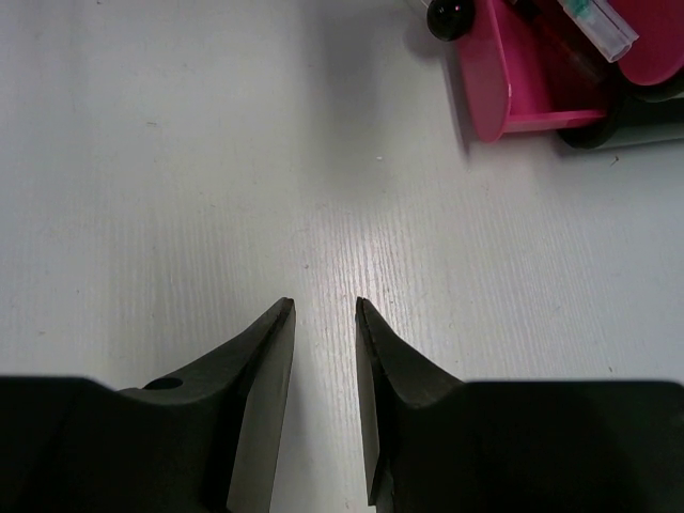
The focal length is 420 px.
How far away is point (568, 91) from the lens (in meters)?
0.295

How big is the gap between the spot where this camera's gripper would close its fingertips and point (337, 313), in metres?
0.114

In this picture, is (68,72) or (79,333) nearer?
(79,333)

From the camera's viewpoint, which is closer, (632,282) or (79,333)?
(79,333)

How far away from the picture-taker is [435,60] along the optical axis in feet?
1.002

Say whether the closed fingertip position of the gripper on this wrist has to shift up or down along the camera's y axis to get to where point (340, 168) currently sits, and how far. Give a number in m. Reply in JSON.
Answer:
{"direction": "up", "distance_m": 0.080}

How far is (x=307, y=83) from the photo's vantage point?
0.291 m

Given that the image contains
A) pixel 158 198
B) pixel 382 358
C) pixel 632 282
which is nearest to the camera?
pixel 382 358

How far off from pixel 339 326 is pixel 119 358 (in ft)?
0.430

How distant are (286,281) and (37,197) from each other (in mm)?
163

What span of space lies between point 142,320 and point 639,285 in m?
0.330

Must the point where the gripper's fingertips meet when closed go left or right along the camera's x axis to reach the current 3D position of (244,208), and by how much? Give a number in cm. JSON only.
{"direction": "left", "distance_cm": 5.7}

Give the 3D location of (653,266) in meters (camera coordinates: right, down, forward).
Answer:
(0.220, 0.003, 0.293)

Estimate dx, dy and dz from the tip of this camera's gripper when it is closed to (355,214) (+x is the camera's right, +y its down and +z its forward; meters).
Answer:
(0.015, -0.049, 0.127)

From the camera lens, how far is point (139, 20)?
0.940 feet

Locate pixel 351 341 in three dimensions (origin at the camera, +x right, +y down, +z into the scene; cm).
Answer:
(0.5, 4.9, 26.0)

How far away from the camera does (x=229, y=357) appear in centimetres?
9.1

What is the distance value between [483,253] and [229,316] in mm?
170

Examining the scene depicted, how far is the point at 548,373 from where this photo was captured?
27.0 centimetres

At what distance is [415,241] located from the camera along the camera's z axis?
27.7 cm

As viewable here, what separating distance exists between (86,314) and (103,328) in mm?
13

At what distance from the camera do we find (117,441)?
3.9 cm

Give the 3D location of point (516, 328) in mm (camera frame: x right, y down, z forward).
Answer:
(114, 43, 273)

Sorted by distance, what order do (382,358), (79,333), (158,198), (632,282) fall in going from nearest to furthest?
(382,358) → (79,333) → (158,198) → (632,282)

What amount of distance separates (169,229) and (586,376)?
0.285 metres

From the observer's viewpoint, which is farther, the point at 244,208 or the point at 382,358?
the point at 244,208

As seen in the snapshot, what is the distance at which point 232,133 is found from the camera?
0.911 feet
